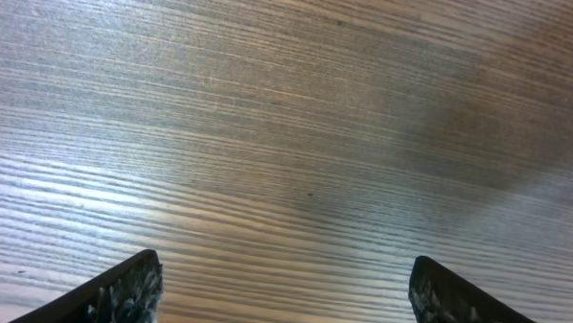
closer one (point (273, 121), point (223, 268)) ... point (273, 121)
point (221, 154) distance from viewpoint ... 7.7 inches
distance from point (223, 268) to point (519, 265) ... 9.4 inches
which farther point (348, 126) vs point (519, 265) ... point (519, 265)
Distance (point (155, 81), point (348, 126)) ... 4.6 inches
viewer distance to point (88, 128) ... 7.3 inches
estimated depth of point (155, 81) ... 7.0 inches
